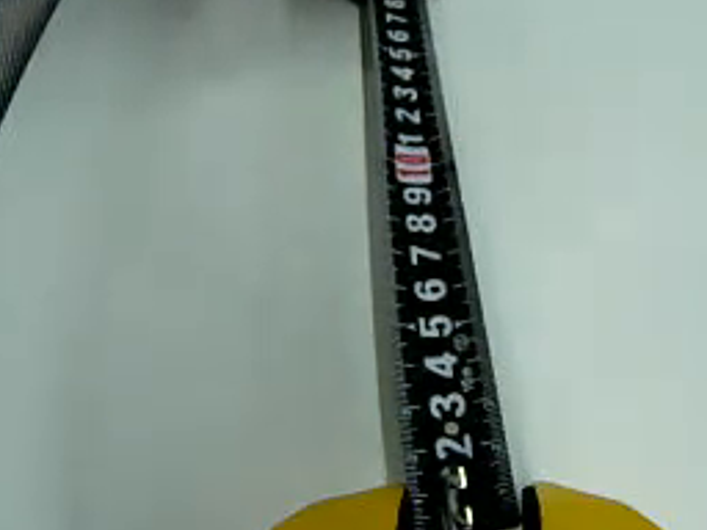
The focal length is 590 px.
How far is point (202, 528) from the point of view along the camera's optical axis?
0.458ft

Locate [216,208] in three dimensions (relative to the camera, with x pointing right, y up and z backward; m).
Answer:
(-0.045, 0.017, -0.188)

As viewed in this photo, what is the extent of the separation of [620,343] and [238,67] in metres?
0.172

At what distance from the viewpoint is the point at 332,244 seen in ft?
0.567

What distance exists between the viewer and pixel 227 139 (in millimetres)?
202

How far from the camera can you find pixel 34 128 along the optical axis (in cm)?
23.1

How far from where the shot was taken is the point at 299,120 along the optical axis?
20.1cm

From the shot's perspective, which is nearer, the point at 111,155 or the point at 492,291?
the point at 492,291

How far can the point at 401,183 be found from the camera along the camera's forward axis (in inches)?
6.37

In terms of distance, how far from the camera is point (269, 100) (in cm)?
20.8

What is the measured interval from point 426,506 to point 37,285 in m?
0.154

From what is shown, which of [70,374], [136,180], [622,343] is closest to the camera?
[622,343]

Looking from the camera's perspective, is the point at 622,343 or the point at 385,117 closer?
the point at 622,343

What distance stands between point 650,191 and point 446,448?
0.338ft

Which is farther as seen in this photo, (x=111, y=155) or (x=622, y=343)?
(x=111, y=155)

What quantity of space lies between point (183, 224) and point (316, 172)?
47 millimetres

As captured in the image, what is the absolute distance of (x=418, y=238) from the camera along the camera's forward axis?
0.153 m

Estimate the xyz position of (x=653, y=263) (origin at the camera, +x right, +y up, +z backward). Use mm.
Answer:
(84, -1, -149)

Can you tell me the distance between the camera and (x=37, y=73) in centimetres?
25.4

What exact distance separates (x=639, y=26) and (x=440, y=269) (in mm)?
138

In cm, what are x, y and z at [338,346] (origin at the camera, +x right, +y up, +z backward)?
(-0.4, -2.2, -15.6)

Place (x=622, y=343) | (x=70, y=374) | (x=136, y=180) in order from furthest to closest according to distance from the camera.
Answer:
1. (x=136, y=180)
2. (x=70, y=374)
3. (x=622, y=343)

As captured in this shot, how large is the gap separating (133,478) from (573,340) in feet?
0.414
